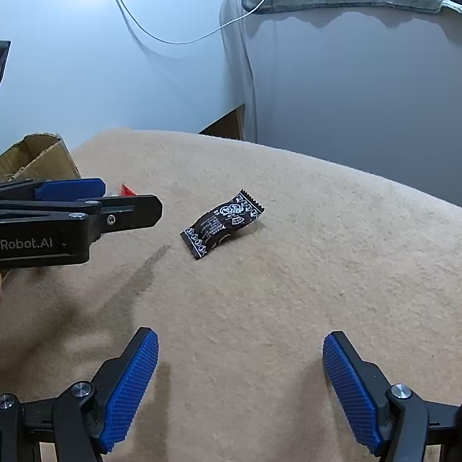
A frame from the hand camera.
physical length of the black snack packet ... 52mm
